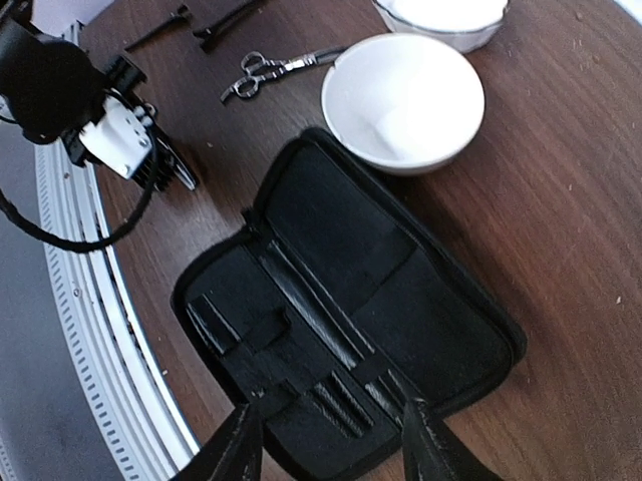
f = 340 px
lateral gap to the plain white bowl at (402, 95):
right by 6 cm
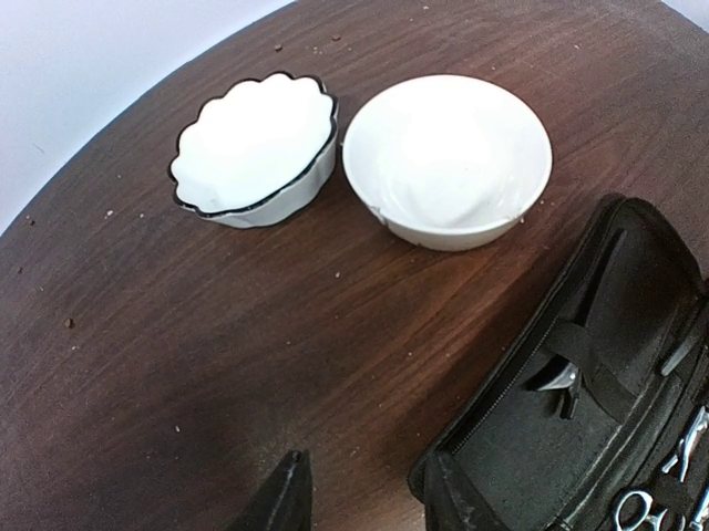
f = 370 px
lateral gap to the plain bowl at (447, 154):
right by 5 cm
